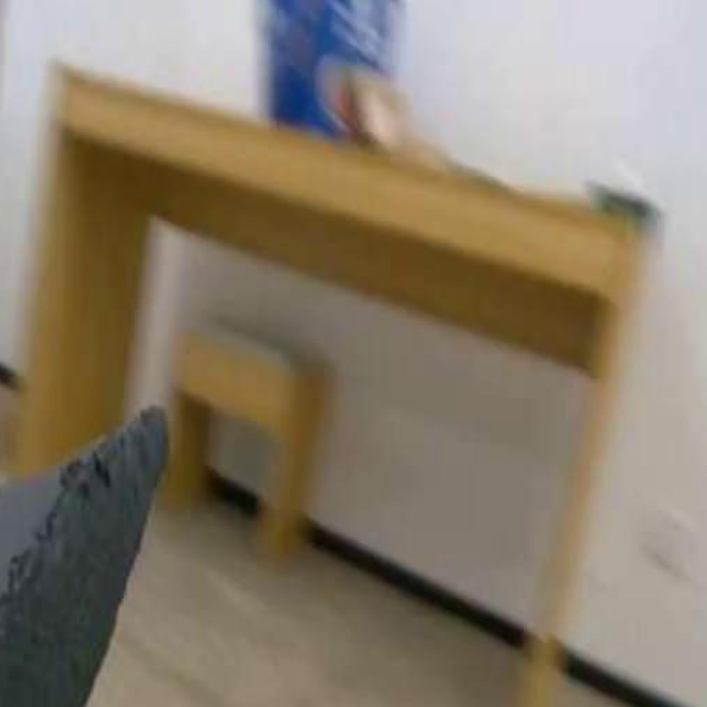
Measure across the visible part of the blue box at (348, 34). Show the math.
Real span ≈ 32.2 cm
Edges: (263, 34), (397, 34)
Span in the image = 397 - 263 = 134 px
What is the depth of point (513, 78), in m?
1.69
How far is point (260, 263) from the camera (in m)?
2.01
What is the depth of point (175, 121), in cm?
151.5
